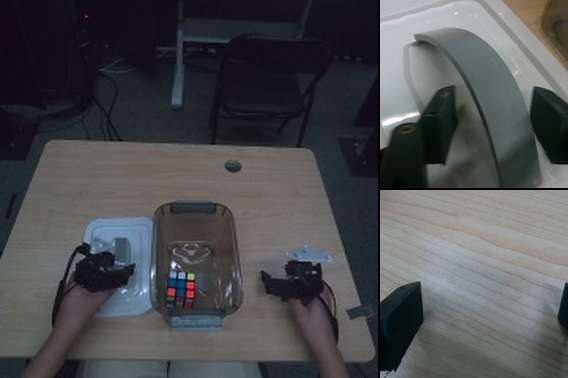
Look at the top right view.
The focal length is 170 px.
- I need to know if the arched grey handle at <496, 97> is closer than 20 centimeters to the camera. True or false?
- True.
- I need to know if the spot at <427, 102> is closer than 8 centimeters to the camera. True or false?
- False.
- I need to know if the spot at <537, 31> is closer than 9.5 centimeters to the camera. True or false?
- False.
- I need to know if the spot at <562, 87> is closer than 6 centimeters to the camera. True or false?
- False.
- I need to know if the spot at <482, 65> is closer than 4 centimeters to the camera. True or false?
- False.
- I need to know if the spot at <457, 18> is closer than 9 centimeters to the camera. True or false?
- False.
